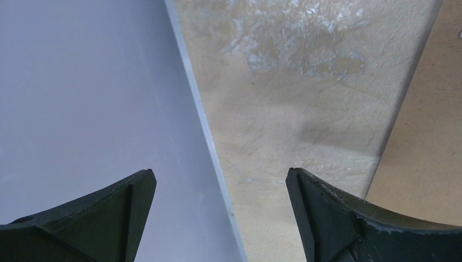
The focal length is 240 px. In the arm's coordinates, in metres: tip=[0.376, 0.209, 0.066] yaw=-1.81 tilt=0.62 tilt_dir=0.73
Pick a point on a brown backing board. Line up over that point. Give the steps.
Brown backing board: at (416, 185)
Where the gripper would land: (256, 139)
Offset right in the image: about 0.108 m
Offset up in the image: about -0.003 m
Image right, in the arm's axes = (cos(yaw), sin(yaw)) = (cos(-1.81), sin(-1.81)) = (-0.237, -0.972)
Image up, in the arm's axes = (-sin(yaw), cos(yaw)) = (0.972, -0.237)
Move = offset right * image right + offset up * image up = 0.108 * (-0.237, -0.972) + (-0.003) * (0.972, -0.237) = (-0.029, -0.104) m
Goal = tip + move = (0.376, 0.209) + (-0.029, -0.104) = (0.347, 0.105) m
Distance to move = sqrt((-0.029)^2 + (-0.104)^2) = 0.108 m
Lined up before moving (within 0.02 m)? 0.108 >= 0.02, so no
